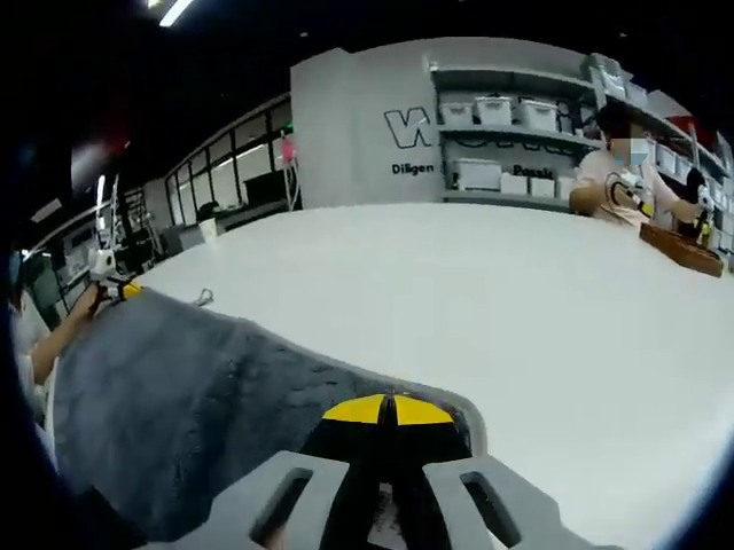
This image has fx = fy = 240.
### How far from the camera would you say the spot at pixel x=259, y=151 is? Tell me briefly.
I'd estimate 3371 mm.

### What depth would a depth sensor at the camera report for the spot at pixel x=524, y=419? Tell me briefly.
Around 103 mm.

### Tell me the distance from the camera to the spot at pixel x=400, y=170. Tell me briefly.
I'd estimate 2425 mm.

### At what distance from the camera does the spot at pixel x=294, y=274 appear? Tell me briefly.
About 332 mm from the camera.

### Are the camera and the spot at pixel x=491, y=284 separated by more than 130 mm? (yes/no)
Yes

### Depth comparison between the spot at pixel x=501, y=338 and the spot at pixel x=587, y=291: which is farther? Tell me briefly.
That's the spot at pixel x=587, y=291.

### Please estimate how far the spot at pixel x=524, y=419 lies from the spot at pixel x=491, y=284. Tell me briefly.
Approximately 173 mm.

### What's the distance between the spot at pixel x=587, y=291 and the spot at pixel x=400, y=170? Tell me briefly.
About 2557 mm apart.

